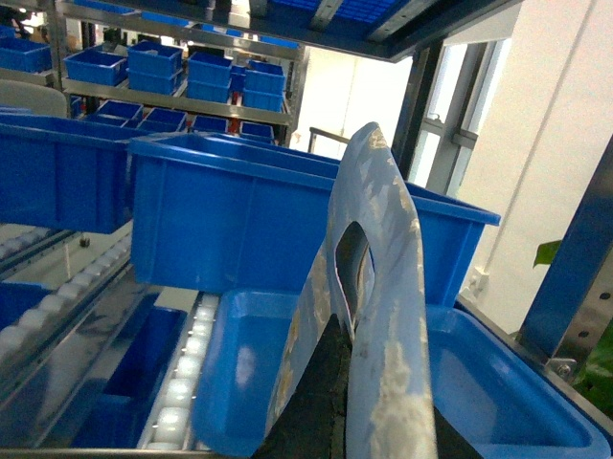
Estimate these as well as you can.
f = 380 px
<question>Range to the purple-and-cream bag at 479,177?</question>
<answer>No purple-and-cream bag visible.</answer>
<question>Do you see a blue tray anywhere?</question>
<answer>Yes.</answer>
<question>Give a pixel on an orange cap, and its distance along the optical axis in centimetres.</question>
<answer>Orange cap not found.</answer>
